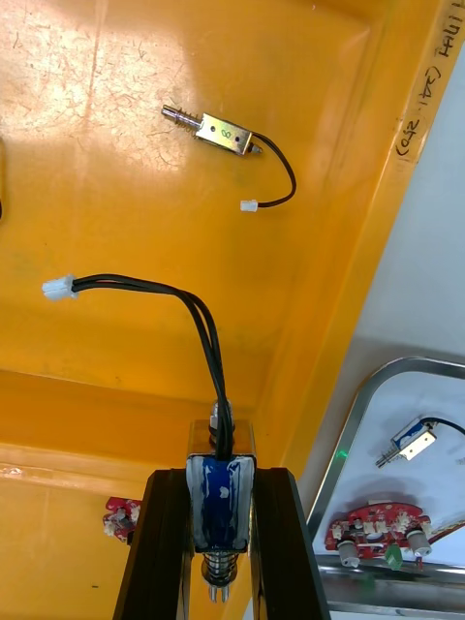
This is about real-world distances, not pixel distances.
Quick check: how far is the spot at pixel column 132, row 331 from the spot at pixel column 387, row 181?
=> 18.7 centimetres
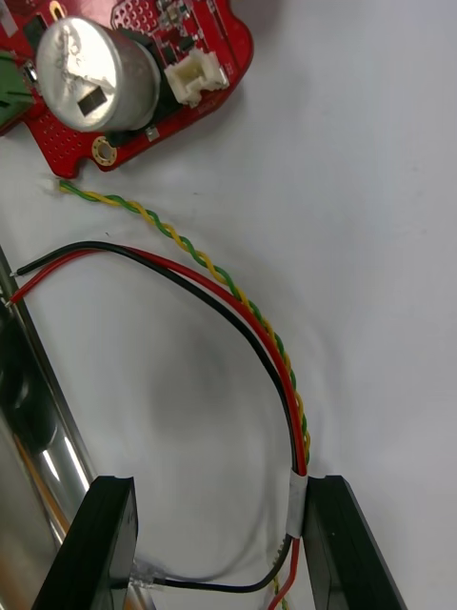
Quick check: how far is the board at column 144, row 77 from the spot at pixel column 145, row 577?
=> 15.9 centimetres
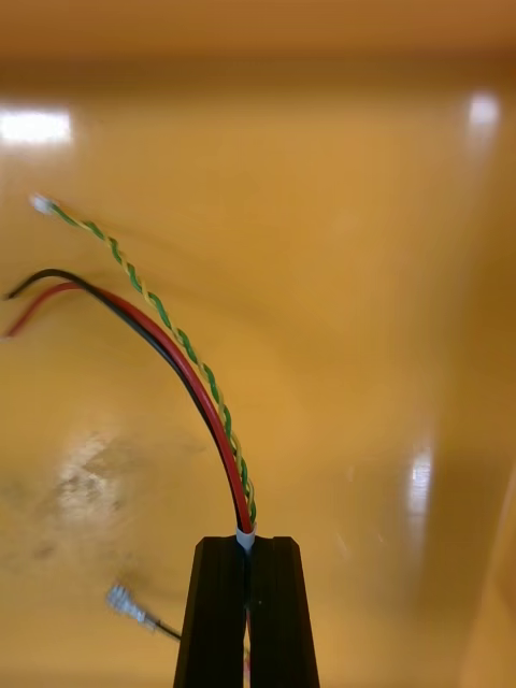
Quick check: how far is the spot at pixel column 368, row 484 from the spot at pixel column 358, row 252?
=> 7.5 centimetres
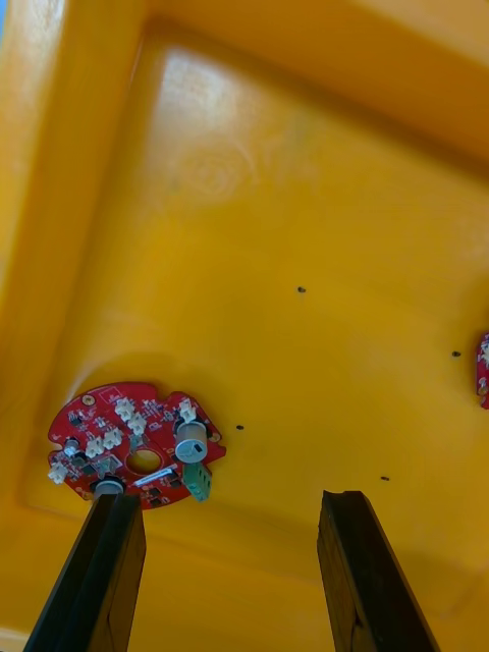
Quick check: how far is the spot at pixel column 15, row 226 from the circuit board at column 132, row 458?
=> 14.1 centimetres
